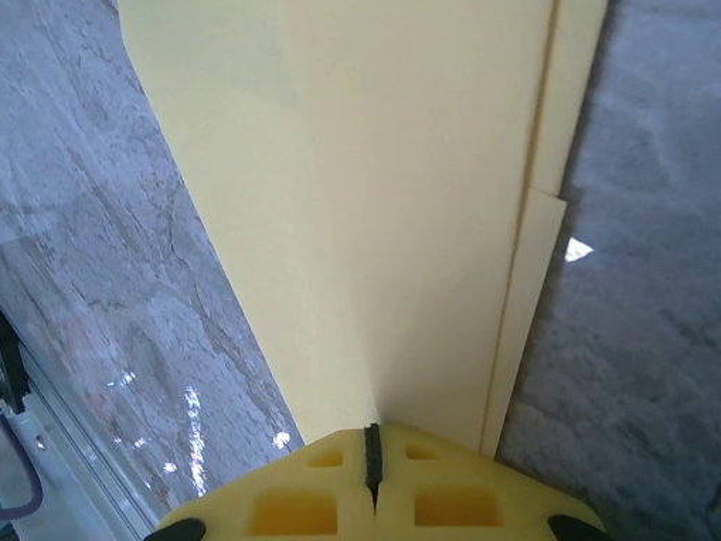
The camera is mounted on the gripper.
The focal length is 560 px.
**Question:** What's the as-the-crow-flies distance from the long layered paper at 398,119 to the rail at 72,452? Round it.
**Answer:** 31 centimetres.

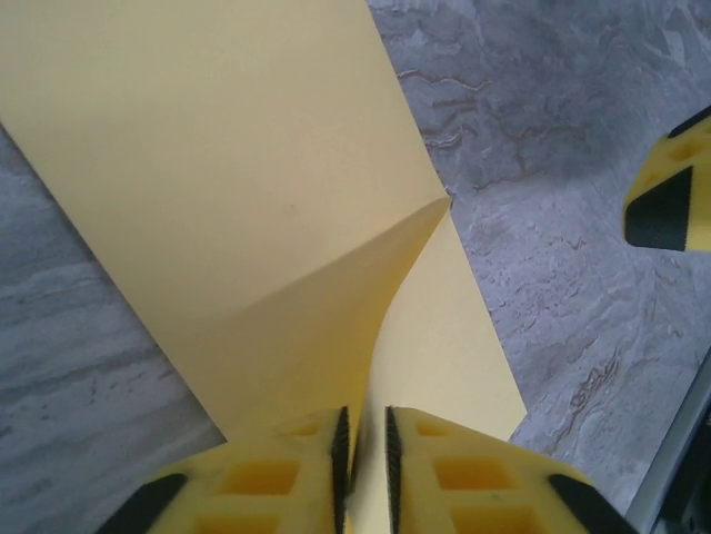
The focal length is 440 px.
**Question:** What's the as-the-crow-flies distance from the sheet at 222,167 to point 11,217? Round it.
**Answer:** 4 centimetres.

